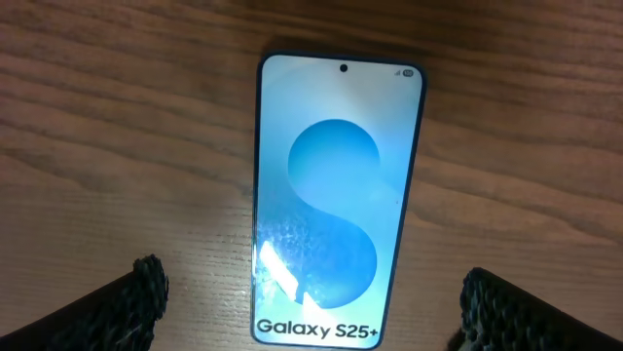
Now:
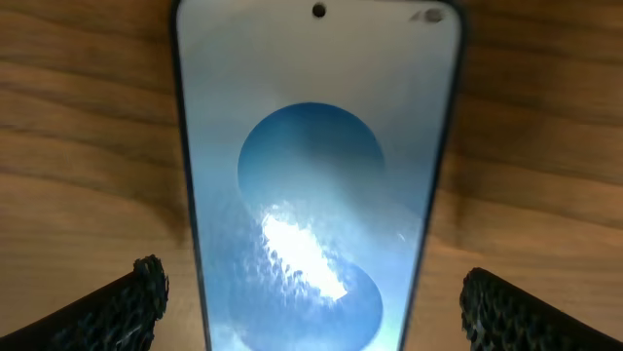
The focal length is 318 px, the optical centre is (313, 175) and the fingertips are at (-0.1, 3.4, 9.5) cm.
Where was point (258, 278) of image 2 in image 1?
[294, 235]
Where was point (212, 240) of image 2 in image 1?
[266, 206]
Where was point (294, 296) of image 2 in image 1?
[317, 251]
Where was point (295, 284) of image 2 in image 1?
[318, 242]
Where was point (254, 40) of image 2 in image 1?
[305, 82]
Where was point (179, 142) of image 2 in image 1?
[253, 143]
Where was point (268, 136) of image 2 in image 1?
[309, 140]
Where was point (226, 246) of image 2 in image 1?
[274, 211]
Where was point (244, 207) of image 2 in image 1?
[290, 186]
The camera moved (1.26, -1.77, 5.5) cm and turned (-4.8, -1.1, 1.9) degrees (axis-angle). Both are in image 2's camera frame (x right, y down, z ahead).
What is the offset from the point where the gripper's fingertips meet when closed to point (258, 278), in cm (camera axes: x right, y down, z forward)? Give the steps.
Match in image 1: (294, 235)
Lens distortion: small
Without the rotation = (294, 235) rotated by (4.8, 1.1, -1.9) degrees = (302, 208)
Parallax in y = 208 - 278 = -70 px
Pixels from centre = 208 - 175 = 33 px
Depth = (focal length · move down - pixels from centre · move ahead) / parallax = (318 · (-1.77) - 33 · 5.5) / (-70) = (-562.86 - 181.5) / (-70) = -744.36 / (-70) = 10.6 cm
Right of the camera = (x - centre x) · depth / focal length = (258 - 313) · 10.6 / 318 = -1.8 cm
Down from the camera = (y - centre y) · depth / focal length = (278 - 175) · 10.6 / 318 = 3.4 cm
From the fingertips = (right, down, depth) - fingertips = (-1.8, 3.4, 10.6) - (-0.1, 3.4, 9.5) = (-1.7, 0.0, 1.1) cm
Is that point where the fingertips would close? maybe
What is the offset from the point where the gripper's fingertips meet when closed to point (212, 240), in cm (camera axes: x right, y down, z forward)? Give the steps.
Match in image 1: (266, 206)
Lens distortion: small
Without the rotation = (266, 206) rotated by (4.8, 1.1, -1.9) degrees = (273, 181)
Parallax in x = 273 - 212 = 61 px
Pixels from centre = 273 - 313 = -40 px
Depth = (focal length · move right - pixels from centre · move ahead) / parallax = (318 · 1.26 - (-40) · 5.5) / 61 = (400.68 - (-220)) / 61 = 620.68 / 61 = 10.2 cm
Right of the camera = (x - centre x) · depth / focal length = (212 - 313) · 10.2 / 318 = -3.2 cm
Down from the camera = (y - centre y) · depth / focal length = (240 - 175) · 10.2 / 318 = 2.1 cm
From the fingertips = (right, down, depth) - fingertips = (-3.2, 2.1, 10.2) - (-0.1, 3.4, 9.5) = (-3.1, -1.3, 0.7) cm
Is that point where the fingertips would close? maybe
